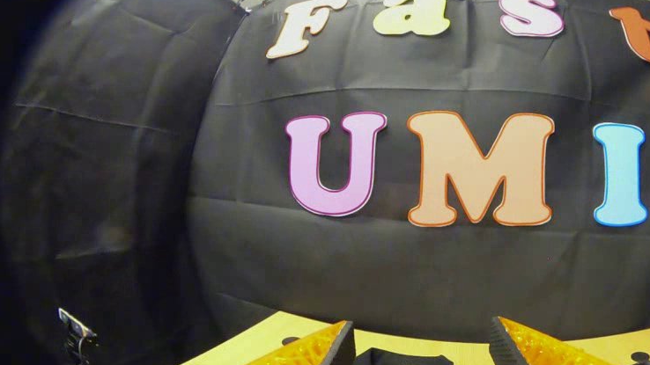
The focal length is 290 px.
Operator: What's the depth to pixel (195, 186)? In mm, please.
Robot: The distance from the camera to pixel (195, 186) comes out to 1032 millimetres.
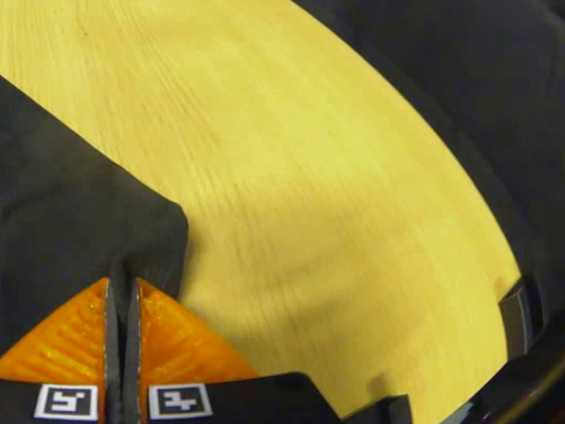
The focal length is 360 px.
Operator: What's the depth to the light wooden bench @ (257, 117)? In mm, please.
Robot: The distance from the camera to the light wooden bench @ (257, 117) comes out to 258 millimetres.
